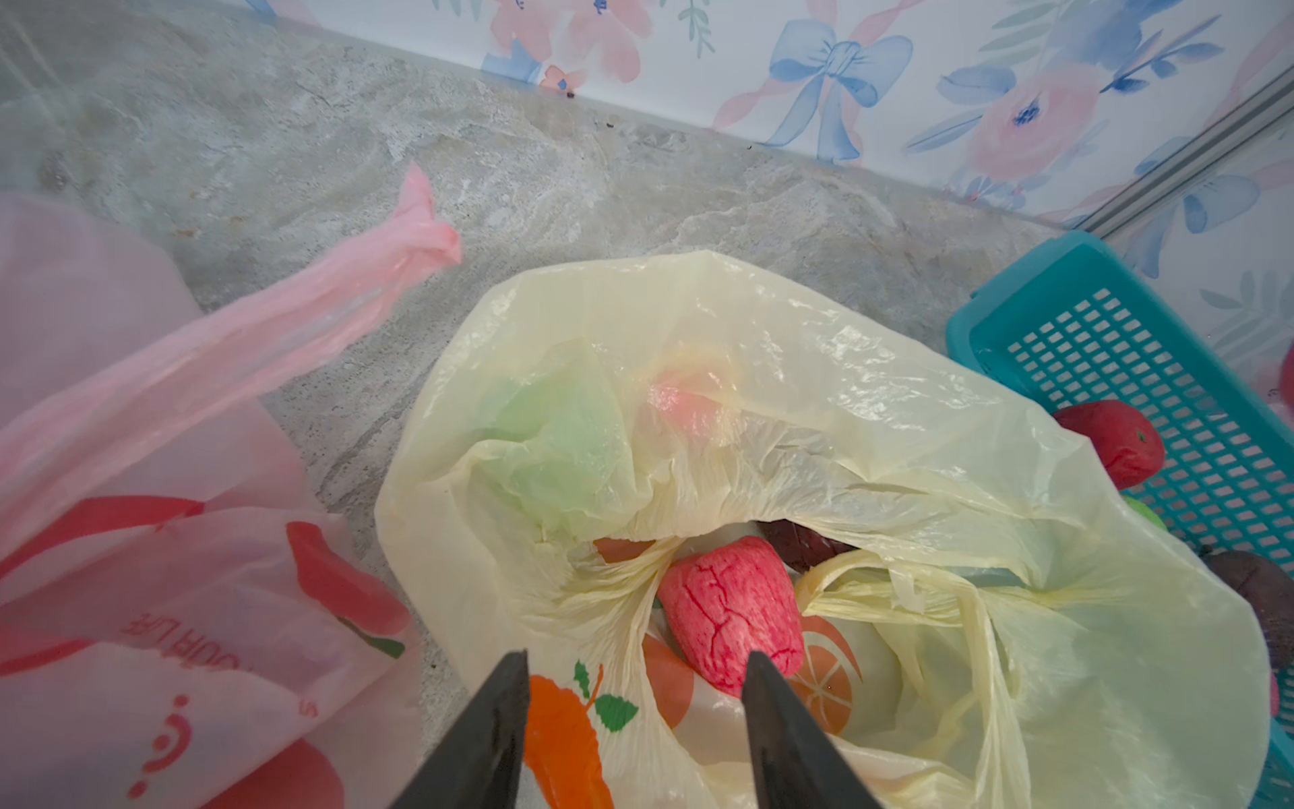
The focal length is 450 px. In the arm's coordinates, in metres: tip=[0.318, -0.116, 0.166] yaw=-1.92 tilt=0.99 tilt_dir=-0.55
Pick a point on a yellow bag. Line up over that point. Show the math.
Yellow bag: at (667, 397)
Where the gripper would land: (570, 670)
Error right in the picture ≈ 0.037 m
Error up in the picture ≈ 0.108 m
Picture right, in the arm's axes = (cos(yaw), sin(yaw)) = (cos(-1.92), sin(-1.92)) = (-0.342, -0.940)
Picture up, in the arm's axes = (-sin(yaw), cos(yaw)) = (0.940, -0.342)
Move = error right × picture right + error up × picture up = 0.037 × (-0.342, -0.940) + 0.108 × (0.940, -0.342) = (0.089, -0.072) m
New position = tip + move = (0.318, -0.116) + (0.089, -0.072) = (0.407, -0.188) m
Length of the move = √(0.089² + (-0.072)²) = 0.114 m
Lined up already (within 0.02 m)? 0.114 ≥ 0.02, so no
